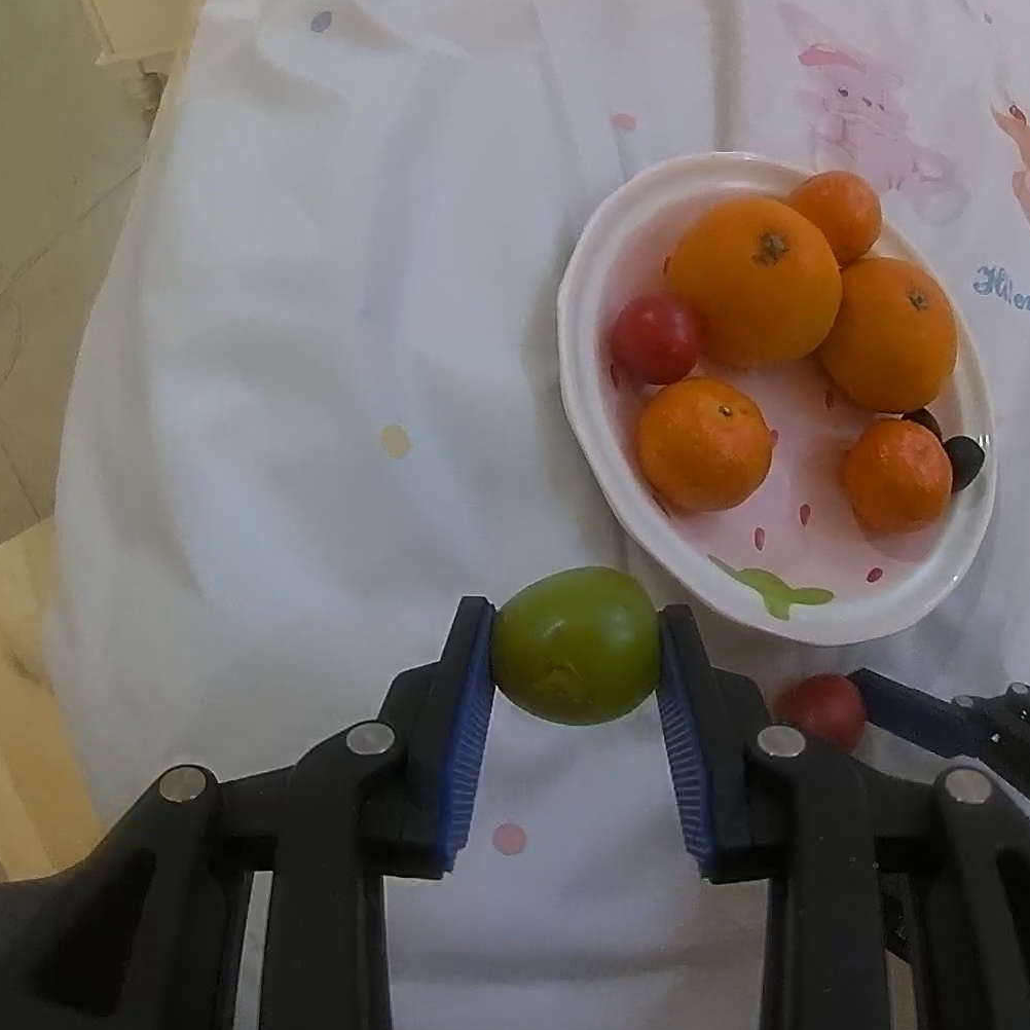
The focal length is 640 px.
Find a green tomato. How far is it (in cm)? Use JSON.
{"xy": [577, 642], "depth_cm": 10.6}
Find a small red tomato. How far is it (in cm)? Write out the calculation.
Position in the image: (657, 331)
Endpoints: (655, 293), (655, 383)
Apparent span = 383 - 293 = 90 px
Physical span ~ 3.0 cm
Distance = focal length * physical span / apparent span = 640 * 3.0 / 90 = 21.3 cm
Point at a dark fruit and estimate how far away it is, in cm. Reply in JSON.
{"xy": [965, 452], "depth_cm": 22.3}
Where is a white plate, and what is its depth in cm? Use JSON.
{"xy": [787, 563], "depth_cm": 22.0}
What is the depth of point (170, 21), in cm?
54.3
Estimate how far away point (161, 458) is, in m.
0.163
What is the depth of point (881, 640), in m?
0.224
